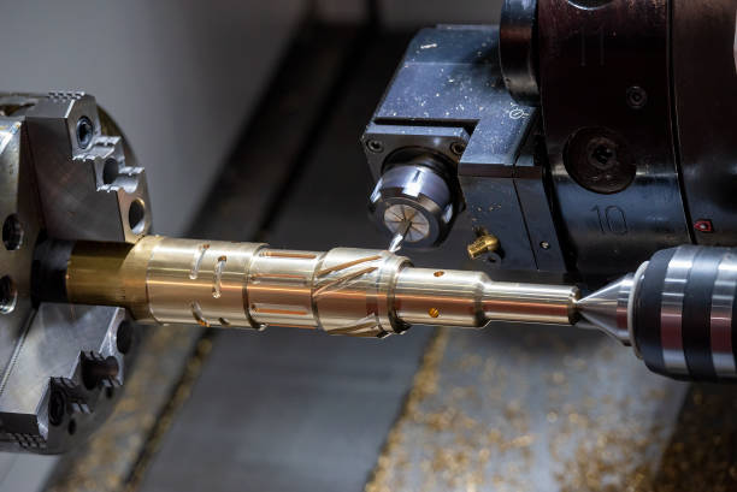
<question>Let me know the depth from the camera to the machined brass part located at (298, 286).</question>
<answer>100.0 centimeters.</answer>
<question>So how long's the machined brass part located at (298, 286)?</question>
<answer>27.0 centimeters.</answer>
